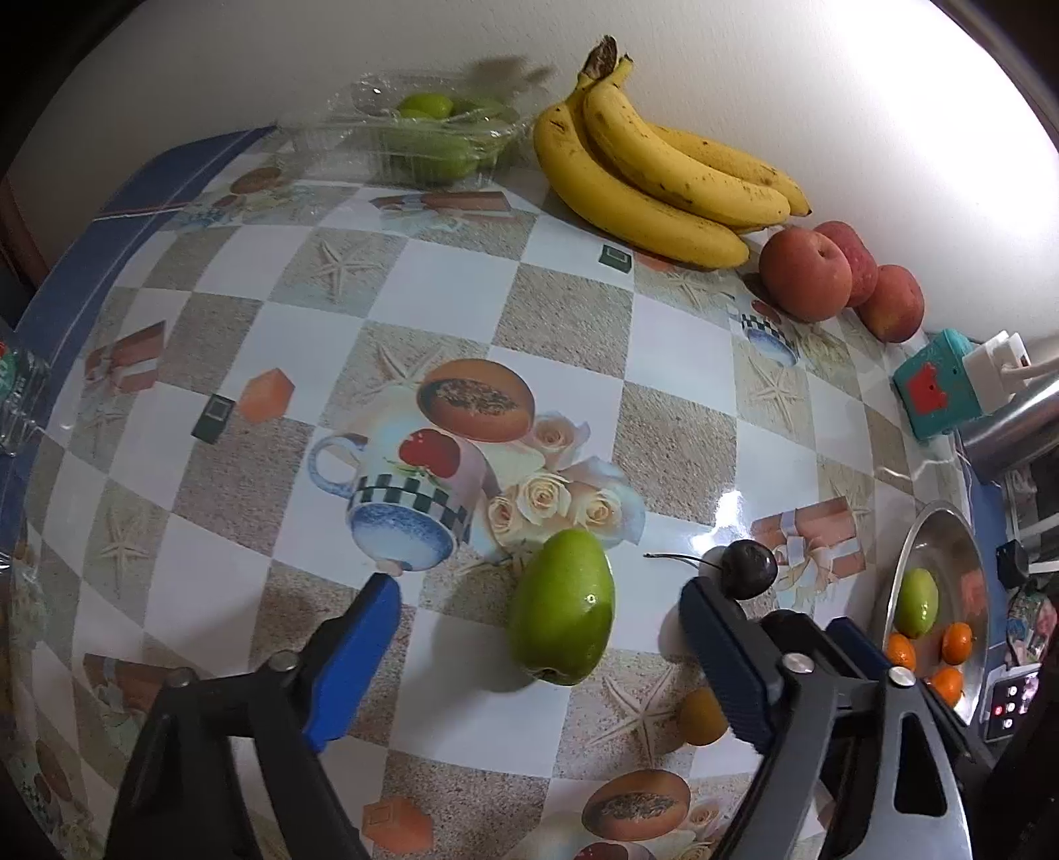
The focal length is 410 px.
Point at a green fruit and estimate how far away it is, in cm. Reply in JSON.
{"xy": [560, 613], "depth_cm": 12.5}
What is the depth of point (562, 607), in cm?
12.6
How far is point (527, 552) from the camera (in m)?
0.16
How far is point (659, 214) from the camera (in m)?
0.21
